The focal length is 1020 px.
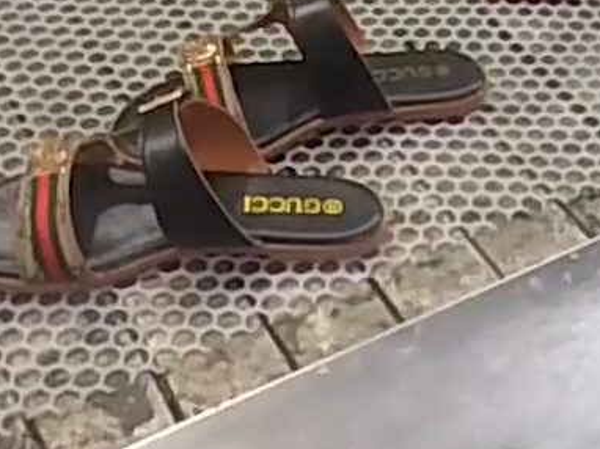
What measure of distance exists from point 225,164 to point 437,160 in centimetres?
13.6

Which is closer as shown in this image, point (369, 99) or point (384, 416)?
point (384, 416)

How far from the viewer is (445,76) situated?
0.68 metres

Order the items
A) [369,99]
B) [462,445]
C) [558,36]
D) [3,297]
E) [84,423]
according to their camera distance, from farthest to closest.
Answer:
[558,36] → [369,99] → [3,297] → [84,423] → [462,445]

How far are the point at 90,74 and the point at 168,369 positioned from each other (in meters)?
0.24

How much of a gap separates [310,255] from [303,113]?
112mm

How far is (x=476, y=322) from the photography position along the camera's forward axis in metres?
0.51

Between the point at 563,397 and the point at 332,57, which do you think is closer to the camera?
the point at 563,397

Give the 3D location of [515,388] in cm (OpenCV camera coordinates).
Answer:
(10.5, 8.0, 48.6)

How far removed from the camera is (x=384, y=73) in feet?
2.20

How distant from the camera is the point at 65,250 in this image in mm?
547

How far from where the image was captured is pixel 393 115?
0.66 metres

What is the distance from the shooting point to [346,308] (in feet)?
1.86

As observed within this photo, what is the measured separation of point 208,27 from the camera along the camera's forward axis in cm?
73.6

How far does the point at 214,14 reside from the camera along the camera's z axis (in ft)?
2.44

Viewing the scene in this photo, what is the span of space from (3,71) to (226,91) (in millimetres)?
164

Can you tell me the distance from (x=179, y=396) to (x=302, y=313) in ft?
0.27

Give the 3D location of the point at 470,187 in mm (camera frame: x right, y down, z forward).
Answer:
(104, -23, 623)

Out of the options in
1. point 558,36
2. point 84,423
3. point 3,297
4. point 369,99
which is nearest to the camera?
point 84,423

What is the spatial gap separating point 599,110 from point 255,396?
331 mm

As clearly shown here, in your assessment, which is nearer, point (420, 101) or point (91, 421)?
point (91, 421)

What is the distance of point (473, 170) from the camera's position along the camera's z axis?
632 millimetres

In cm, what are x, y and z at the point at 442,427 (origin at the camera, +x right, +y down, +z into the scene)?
(6.7, 9.6, 47.3)
